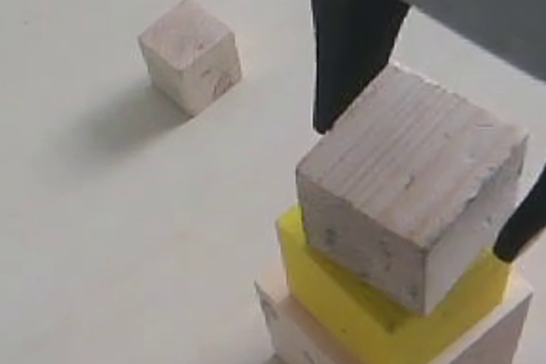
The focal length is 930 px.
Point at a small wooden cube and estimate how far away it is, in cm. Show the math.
Pixel: (190, 55)
Edge pixels: (160, 17), (223, 95)
Size in the image = √((223 − 160)² + (95 − 17)²) = 100 px
Physical size ≈ 5.6 cm
Depth = focal length × physical size ÷ size in the image = 930 × 5.6 ÷ 100 = 52.1 cm
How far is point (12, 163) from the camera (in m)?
0.554
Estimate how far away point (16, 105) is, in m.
0.574
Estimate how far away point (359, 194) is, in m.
0.277
